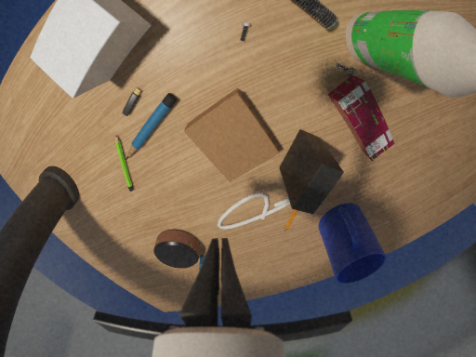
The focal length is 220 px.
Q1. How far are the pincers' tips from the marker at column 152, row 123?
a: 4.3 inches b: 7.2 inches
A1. b: 7.2 inches

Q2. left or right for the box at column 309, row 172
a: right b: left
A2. a: right

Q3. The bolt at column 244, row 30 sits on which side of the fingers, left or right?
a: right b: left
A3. a: right

